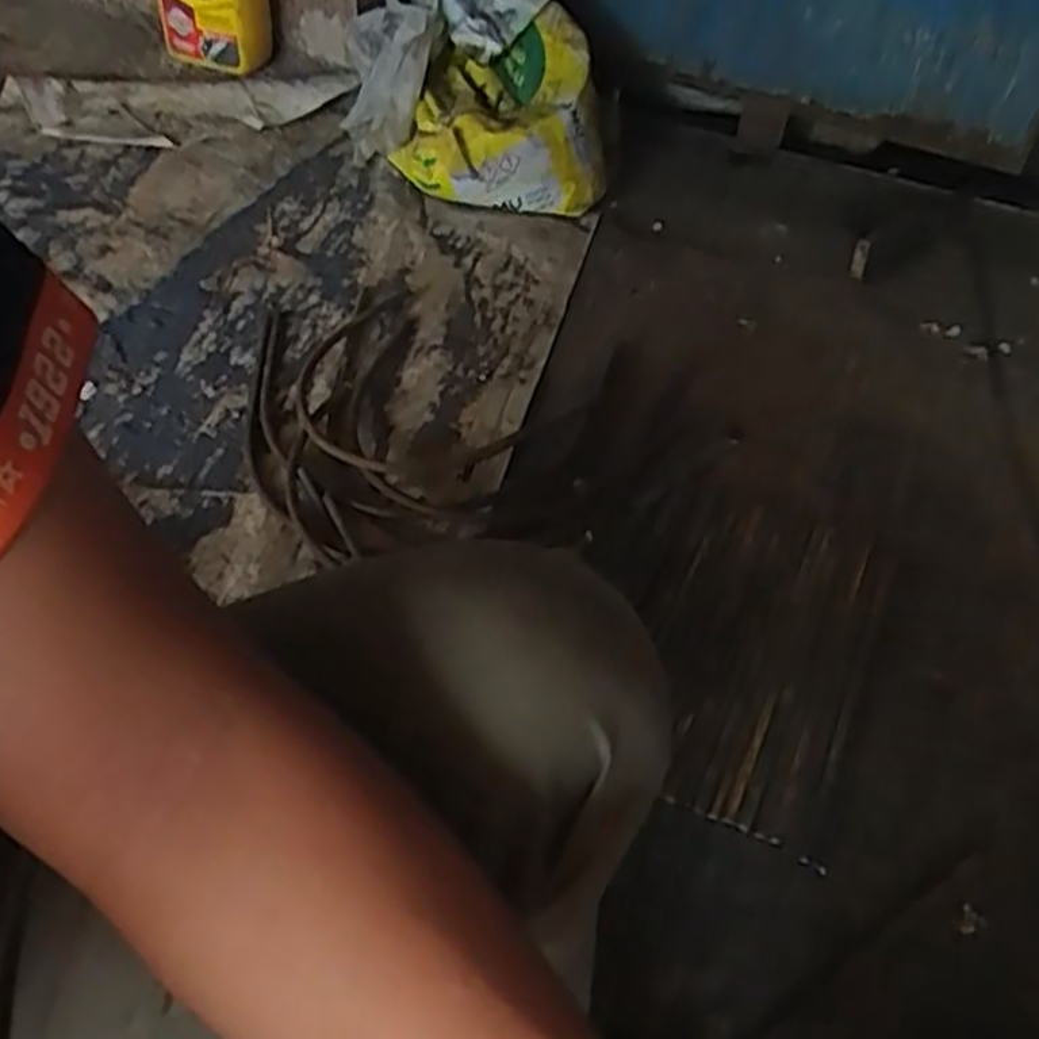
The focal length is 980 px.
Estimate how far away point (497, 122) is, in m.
1.421
